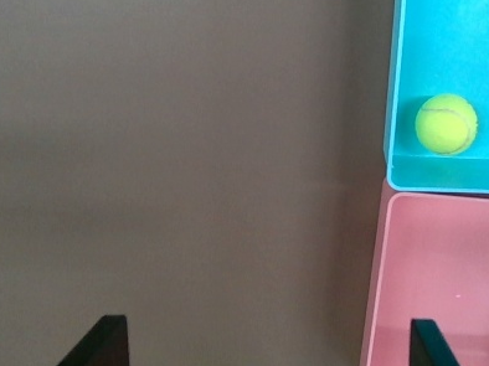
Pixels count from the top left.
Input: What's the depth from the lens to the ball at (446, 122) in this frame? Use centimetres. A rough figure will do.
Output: 50 centimetres
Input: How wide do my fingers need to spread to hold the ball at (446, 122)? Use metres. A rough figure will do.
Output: 0.06 metres
